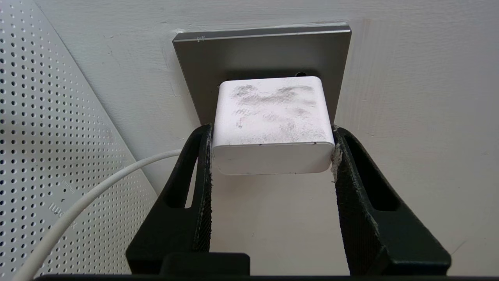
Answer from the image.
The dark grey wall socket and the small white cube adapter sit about 3.9 centimetres from each other.
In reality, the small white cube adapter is 5.5 centimetres wide.
